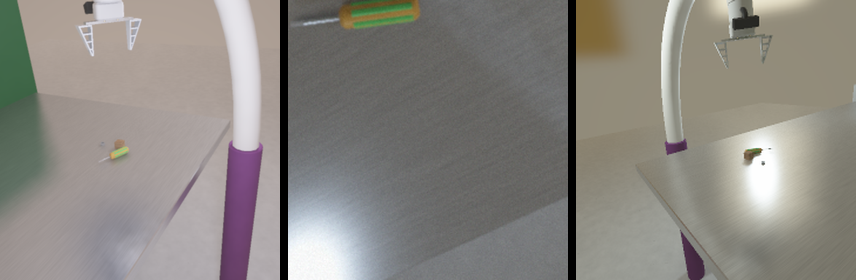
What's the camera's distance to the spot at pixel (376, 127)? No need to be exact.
Roughly 0.41 metres.

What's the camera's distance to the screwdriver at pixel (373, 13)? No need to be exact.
Roughly 0.35 metres.

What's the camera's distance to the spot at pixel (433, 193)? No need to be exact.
Roughly 0.44 metres.

